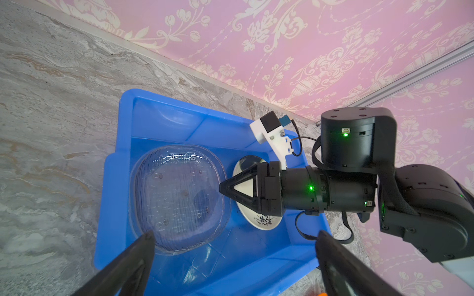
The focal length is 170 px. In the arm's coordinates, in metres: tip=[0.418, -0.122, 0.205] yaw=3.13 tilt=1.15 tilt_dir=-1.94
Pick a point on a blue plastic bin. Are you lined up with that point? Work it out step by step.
Blue plastic bin: at (252, 261)
Where the gripper would land if lowered vertically: (148, 248)
Gap right in the image ≈ 0.183 m
Gap up in the image ≈ -0.018 m
Image right, in the arm's axes = (cos(yaw), sin(yaw)) = (cos(3.13), sin(3.13)) = (-1.000, 0.012)
Image up, in the arm's axes = (-sin(yaw), cos(yaw)) = (-0.012, -1.000)
Move = gap right * image right + gap up * image up = 0.183 * (-1.000, 0.012) + (-0.018) * (-0.012, -1.000) = (-0.183, 0.020) m
New position = tip + move = (0.418, -0.122) + (-0.183, 0.020) = (0.235, -0.102) m
Distance to move = sqrt((-0.183)^2 + 0.020^2) = 0.184 m
Lined up (within 0.02 m)? 0.184 >= 0.02, so no
